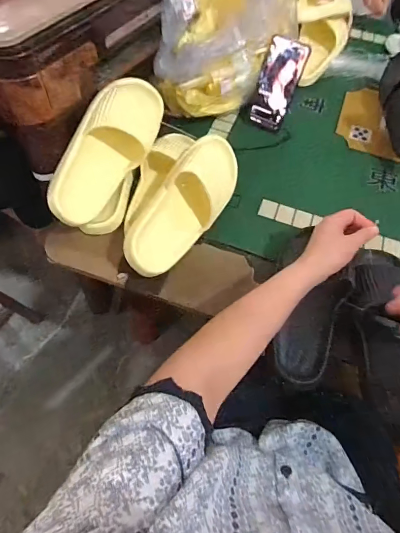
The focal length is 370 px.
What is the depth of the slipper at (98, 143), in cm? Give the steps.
Edge pixels: (145, 80), (66, 224)
True span across the line of sight ≈ 26.2 cm
Span in the image = sqrt((145 - 66)^2 + (224 - 80)^2) = 164 px
Distance = focal length * true span / span in the image = 370 * 26.2 / 164 = 59.1 cm
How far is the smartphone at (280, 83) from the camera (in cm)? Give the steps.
Edge pixels: (294, 40), (259, 126)
True span across the line of sight ≈ 17.6 cm
Span in the image = sqrt((294 - 259)^2 + (126 - 40)^2) = 93 px
Distance = focal length * true span / span in the image = 370 * 17.6 / 93 = 70.0 cm
